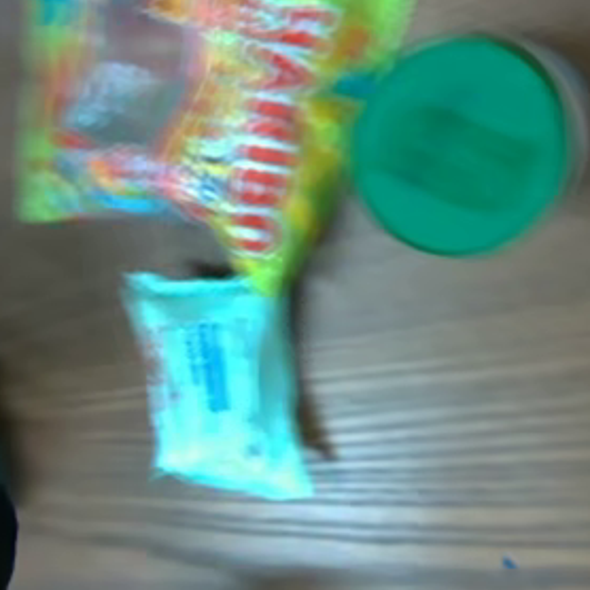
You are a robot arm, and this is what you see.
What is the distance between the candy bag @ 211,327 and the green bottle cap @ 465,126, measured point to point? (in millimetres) 167 mm
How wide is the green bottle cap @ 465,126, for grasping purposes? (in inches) 2.4 in
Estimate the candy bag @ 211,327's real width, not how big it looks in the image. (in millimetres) 71 mm
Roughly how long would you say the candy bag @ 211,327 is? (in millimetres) 109 mm
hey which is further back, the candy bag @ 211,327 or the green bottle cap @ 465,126 the candy bag
